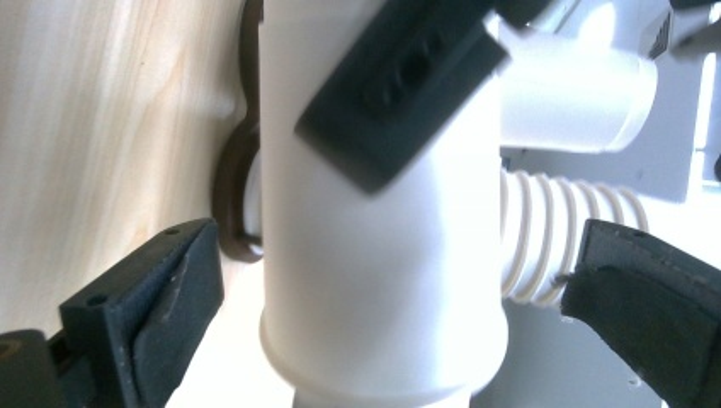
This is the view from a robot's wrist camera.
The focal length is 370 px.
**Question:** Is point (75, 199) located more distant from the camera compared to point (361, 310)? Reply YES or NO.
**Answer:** YES.

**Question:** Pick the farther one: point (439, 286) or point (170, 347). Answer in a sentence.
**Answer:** Between point (439, 286) and point (170, 347), the greater distance from the camera belongs to point (439, 286).

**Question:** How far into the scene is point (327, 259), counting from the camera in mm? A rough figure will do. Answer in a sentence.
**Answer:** The range from the camera to point (327, 259) is 92mm.

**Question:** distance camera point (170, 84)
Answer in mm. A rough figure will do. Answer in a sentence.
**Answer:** The camera is separated from point (170, 84) by 173mm.

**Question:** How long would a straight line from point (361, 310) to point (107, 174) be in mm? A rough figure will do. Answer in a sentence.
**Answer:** Point (361, 310) and point (107, 174) are 121mm apart.

